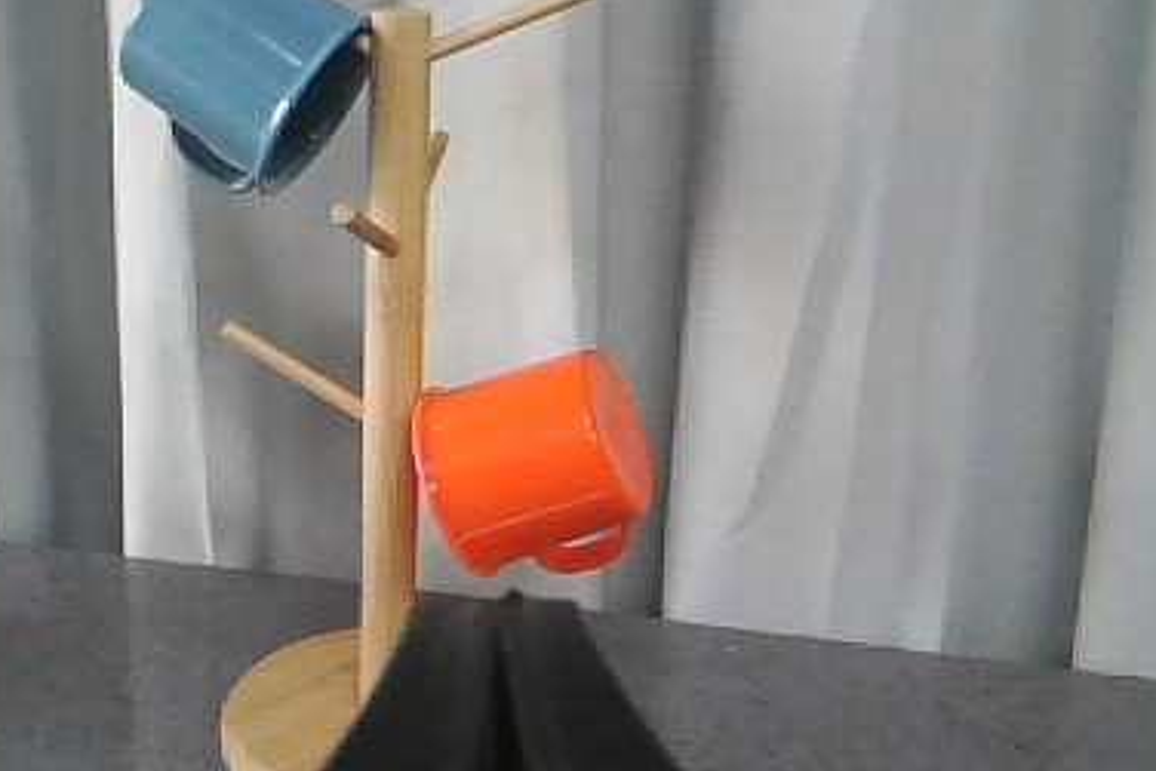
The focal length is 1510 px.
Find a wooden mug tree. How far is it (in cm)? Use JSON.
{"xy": [290, 711], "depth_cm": 61.0}
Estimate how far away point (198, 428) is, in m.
0.730
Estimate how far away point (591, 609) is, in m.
0.727
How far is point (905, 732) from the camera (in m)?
0.632
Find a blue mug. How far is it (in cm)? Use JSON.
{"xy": [247, 56], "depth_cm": 52.0}
